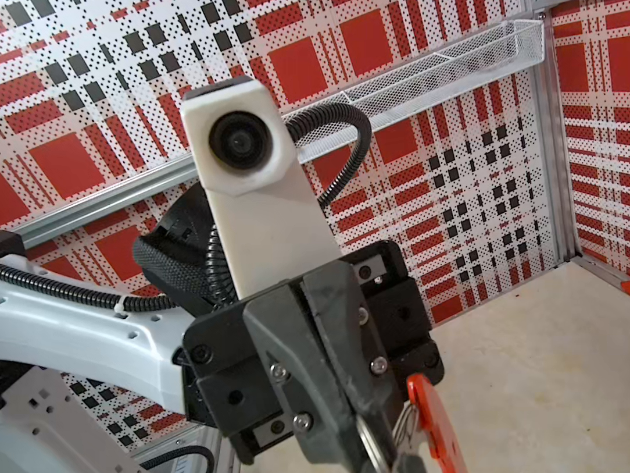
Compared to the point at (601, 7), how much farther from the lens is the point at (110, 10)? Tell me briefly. 10.8 cm, approximately.
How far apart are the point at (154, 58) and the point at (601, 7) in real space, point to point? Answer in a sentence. That's roughly 63.9 cm.
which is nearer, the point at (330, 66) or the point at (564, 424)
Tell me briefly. The point at (564, 424).
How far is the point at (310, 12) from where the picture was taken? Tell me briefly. Roughly 62.4 cm from the viewpoint.
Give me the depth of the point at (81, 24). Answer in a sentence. That's 61.8 cm.
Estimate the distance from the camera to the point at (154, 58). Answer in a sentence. It's about 63.3 cm away.
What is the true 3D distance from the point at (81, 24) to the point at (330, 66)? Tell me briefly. ~33.3 cm
